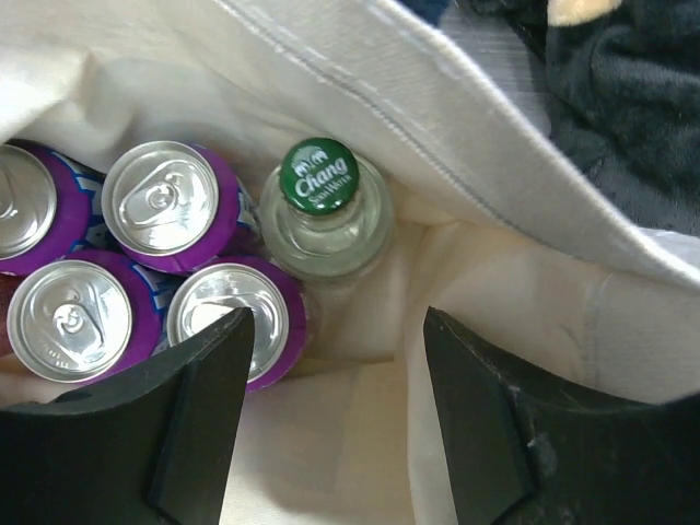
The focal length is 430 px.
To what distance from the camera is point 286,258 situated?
185mm

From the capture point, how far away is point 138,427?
7.0cm

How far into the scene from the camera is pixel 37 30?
0.455ft

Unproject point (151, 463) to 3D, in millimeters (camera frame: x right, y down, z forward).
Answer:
(-34, 34, 75)

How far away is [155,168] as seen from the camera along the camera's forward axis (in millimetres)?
195

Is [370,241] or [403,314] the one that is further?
[403,314]

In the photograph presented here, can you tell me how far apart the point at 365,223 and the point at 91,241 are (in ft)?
0.461

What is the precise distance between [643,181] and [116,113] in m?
0.281

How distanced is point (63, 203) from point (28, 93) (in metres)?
0.073

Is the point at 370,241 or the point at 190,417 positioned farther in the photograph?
the point at 370,241

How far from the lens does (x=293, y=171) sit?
141mm

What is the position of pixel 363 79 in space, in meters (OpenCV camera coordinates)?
(0.005, -0.050, 0.115)

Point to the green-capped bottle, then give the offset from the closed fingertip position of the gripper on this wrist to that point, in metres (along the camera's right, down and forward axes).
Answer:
(321, 181), offset (-0.005, -0.046, -0.009)

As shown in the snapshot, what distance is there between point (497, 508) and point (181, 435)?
0.210 ft

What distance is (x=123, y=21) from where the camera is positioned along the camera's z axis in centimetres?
14.1

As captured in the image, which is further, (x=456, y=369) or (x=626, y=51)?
(x=626, y=51)

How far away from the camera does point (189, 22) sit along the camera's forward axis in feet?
0.428

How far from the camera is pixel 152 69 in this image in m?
0.164

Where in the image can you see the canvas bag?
(525, 142)
